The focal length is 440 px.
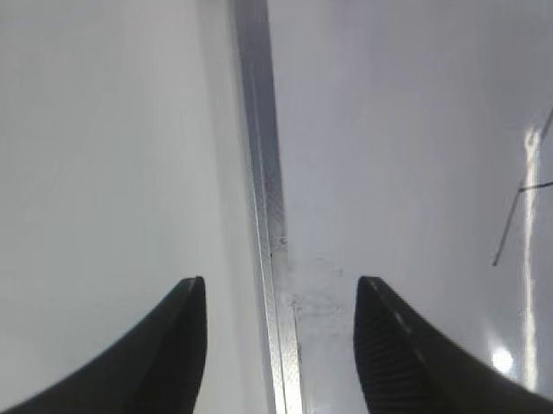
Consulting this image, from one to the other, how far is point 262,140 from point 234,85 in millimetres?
30

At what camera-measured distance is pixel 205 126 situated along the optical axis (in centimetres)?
21.7

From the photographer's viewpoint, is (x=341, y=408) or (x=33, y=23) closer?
(x=33, y=23)

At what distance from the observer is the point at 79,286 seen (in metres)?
0.22

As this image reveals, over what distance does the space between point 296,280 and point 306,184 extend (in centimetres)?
5.5

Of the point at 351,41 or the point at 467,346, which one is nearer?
the point at 351,41

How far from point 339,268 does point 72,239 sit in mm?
140

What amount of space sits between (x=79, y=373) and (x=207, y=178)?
0.15 metres

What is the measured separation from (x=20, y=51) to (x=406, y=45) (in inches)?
7.24

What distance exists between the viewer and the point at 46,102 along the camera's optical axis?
0.20 m

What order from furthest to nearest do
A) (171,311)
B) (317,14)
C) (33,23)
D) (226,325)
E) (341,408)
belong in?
(341,408), (226,325), (317,14), (33,23), (171,311)

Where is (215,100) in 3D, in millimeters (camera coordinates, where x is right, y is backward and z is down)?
(-30, -215, -53)

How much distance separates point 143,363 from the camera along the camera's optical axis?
0.08 m

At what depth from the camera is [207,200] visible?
0.741 ft

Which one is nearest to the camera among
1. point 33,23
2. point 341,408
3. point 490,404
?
point 490,404

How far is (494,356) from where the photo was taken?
0.29 metres

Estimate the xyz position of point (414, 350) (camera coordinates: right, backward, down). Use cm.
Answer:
(2.5, -8.2, 2.6)

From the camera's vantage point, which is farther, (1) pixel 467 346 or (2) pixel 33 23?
(1) pixel 467 346

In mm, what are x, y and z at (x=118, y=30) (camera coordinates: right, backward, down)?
(-72, -198, -80)

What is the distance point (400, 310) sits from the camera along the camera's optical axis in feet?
0.32

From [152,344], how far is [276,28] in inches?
6.76

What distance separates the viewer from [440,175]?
0.25 metres

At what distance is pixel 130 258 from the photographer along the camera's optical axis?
225mm
